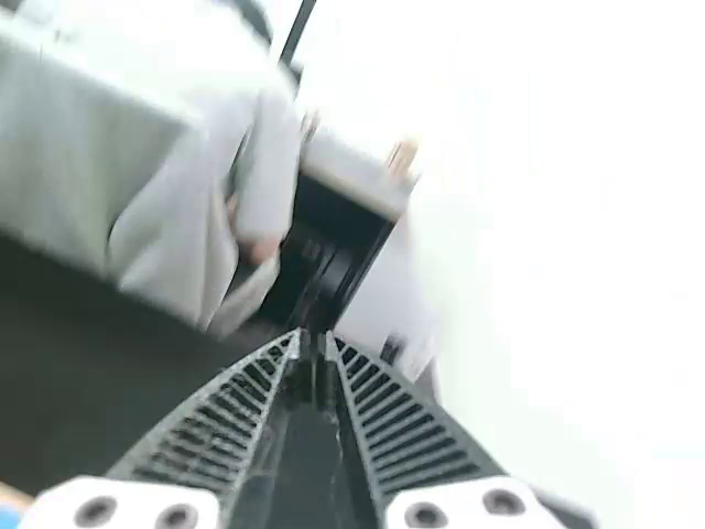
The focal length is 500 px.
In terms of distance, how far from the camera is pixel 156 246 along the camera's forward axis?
683 mm

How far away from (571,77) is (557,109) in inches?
3.17

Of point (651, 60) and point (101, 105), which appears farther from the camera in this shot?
point (651, 60)

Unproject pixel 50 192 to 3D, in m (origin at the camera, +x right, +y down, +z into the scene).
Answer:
(-0.381, -0.083, 0.647)

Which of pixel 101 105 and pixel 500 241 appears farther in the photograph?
pixel 500 241

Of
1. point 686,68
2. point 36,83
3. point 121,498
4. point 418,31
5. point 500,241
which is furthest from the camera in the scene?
point 418,31

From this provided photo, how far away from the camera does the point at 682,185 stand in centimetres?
83.9

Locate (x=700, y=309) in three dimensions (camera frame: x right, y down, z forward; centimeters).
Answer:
(51.4, 7.6, 72.9)

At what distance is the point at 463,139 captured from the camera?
1635 millimetres

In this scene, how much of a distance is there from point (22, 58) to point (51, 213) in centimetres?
18.9

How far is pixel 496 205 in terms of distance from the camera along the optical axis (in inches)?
53.81

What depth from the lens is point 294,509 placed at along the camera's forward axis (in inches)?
17.42

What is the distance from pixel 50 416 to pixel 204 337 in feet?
0.634

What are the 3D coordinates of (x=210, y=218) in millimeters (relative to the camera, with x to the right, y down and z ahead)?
(-192, -54, 711)

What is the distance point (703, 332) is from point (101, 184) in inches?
33.43

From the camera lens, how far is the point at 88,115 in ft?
2.012

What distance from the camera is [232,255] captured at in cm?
77.7

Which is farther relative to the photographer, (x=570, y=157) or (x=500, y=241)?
(x=500, y=241)

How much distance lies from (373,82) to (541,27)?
0.687 metres

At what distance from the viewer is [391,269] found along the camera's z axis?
1.897 metres

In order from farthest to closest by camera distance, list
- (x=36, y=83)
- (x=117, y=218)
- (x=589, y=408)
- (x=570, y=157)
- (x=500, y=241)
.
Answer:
(x=500, y=241), (x=570, y=157), (x=589, y=408), (x=117, y=218), (x=36, y=83)

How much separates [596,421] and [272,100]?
706 millimetres

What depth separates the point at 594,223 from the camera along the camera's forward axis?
0.996 m
